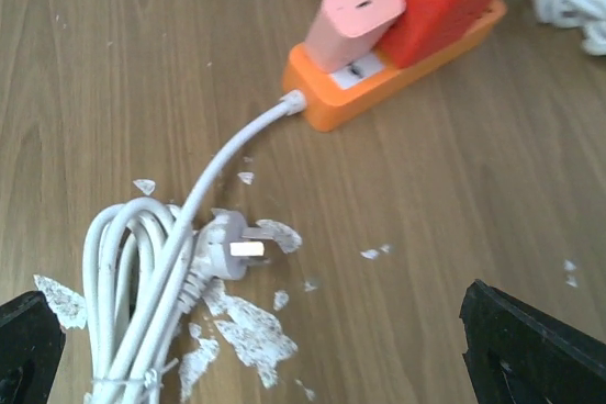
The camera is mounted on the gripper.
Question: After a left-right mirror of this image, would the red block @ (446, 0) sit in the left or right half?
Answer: Left.

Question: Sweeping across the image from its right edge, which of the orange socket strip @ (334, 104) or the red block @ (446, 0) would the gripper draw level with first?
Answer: The red block.

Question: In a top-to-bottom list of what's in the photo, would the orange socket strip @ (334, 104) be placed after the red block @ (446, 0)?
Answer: Yes.

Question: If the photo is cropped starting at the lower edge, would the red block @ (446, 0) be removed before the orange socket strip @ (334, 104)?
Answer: No.

